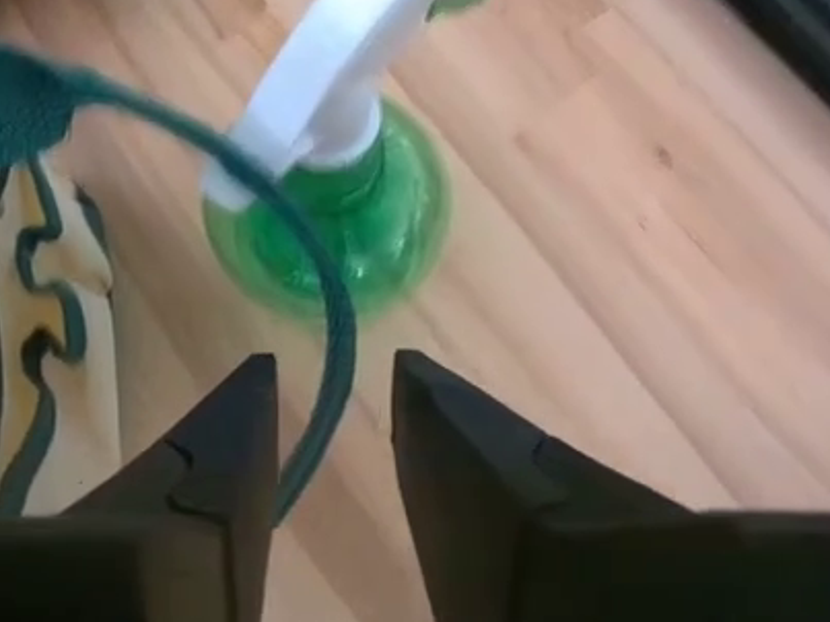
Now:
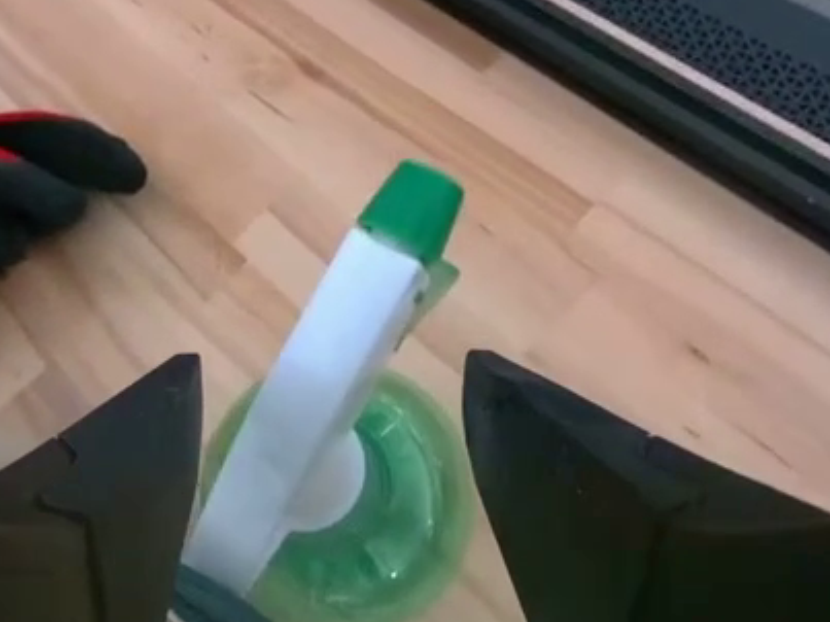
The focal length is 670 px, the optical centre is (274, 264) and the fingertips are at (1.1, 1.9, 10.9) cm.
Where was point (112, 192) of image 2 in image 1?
out of view
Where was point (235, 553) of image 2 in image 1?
[269, 137]
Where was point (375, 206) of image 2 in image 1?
out of view
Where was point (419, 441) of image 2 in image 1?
[414, 174]
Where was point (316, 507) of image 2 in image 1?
[331, 142]
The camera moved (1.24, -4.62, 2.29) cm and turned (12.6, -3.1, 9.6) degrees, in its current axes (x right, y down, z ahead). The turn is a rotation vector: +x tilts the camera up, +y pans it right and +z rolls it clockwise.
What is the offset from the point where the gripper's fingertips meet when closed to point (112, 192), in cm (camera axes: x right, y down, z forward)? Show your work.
Match in image 1: out of view, so can't triangulate
Depth by eye ≈ 29.9 cm
Right of the camera = (x − centre x) × depth ÷ focal length = (112 − 274) × 29.9 ÷ 670 = -7.2 cm
Down from the camera = (y − centre y) × depth ÷ focal length = (192 − 264) × 29.9 ÷ 670 = -3.2 cm
From the fingertips = (right, down, depth) − fingertips = (-7.2, -3.2, 29.9) − (1.1, 1.9, 10.9) = (-8.3, -5.1, 19.0) cm
Is that point where the fingertips would close? no
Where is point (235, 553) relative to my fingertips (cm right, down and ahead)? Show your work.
Match in image 1: (269, 137)
Lens distortion: small
Without the rotation = (269, 137) rotated by (-12.6, 3.1, -9.6) degrees = (296, 285)
Shift in y = 285 − 553 = -268 px
Pixels from centre = 285 − 264 = 21 px
Depth = (focal length × move down − pixels from centre × move ahead) ÷ shift = (670 × (-4.62) − 21 × 2.29) ÷ (-268) = (-3095.4 − 48.09) ÷ (-268) = -3143.49 ÷ (-268) = 11.7 cm
Right of the camera = (x − centre x) × depth ÷ focal length = (235 − 274) × 11.7 ÷ 670 = -0.7 cm
Down from the camera = (y − centre y) × depth ÷ focal length = (553 − 264) × 11.7 ÷ 670 = 5.0 cm
From the fingertips = (right, down, depth) − fingertips = (-0.7, 5.0, 11.7) − (1.1, 1.9, 10.9) = (-1.8, 3.1, 0.8) cm
Is that point where the fingertips would close? no
